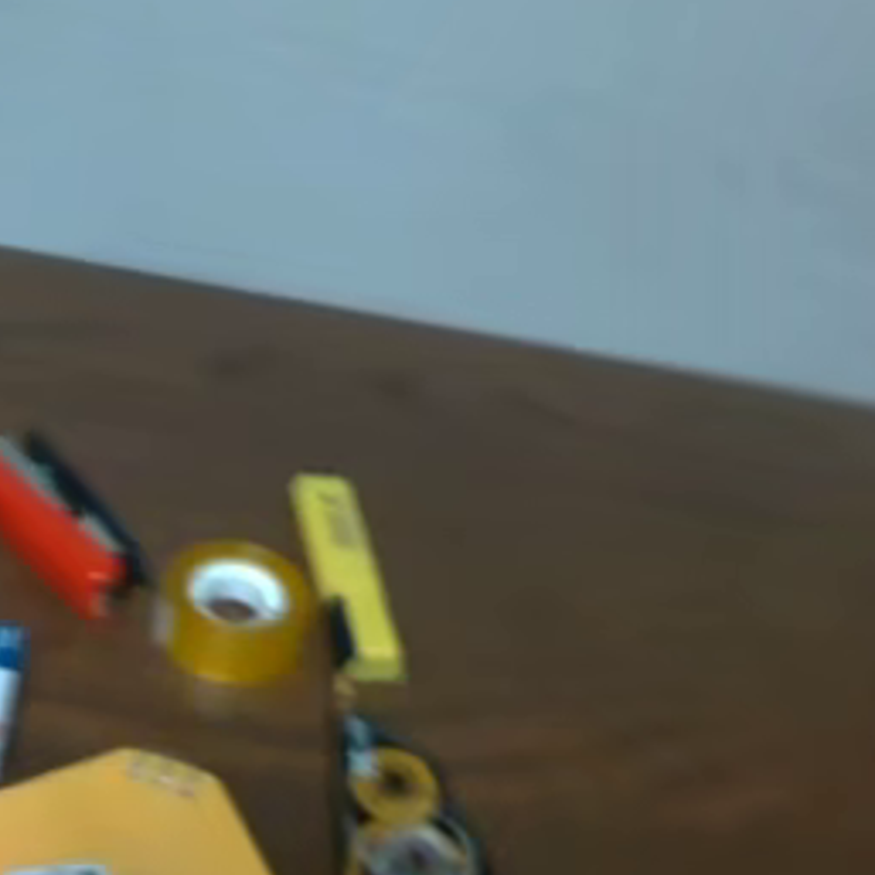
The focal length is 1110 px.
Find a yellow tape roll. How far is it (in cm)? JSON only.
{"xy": [233, 583], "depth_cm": 41.9}
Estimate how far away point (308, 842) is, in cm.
34.4
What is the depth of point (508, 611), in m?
0.464
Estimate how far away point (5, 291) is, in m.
0.607
